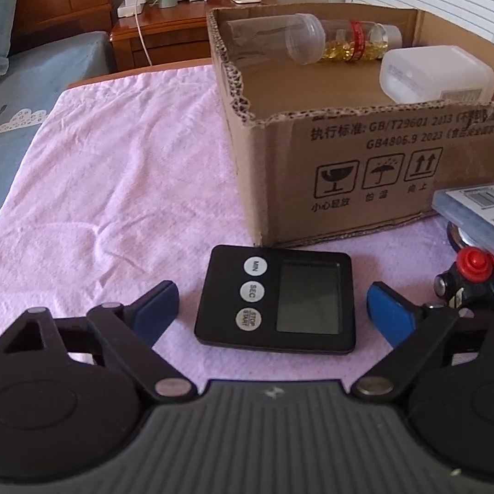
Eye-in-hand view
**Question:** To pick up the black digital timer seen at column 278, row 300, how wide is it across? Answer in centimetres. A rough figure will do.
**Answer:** Roughly 7 centimetres.

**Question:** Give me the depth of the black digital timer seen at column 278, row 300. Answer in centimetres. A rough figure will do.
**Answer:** I'd say 15 centimetres.

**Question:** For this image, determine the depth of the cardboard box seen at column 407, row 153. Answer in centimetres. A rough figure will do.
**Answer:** 15 centimetres.

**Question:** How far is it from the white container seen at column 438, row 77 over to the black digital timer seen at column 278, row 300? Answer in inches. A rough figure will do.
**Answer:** 8 inches

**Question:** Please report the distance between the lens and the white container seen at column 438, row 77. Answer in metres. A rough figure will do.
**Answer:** 0.22 metres.

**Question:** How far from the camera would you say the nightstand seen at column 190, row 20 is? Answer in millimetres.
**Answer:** Depth: 736 millimetres.

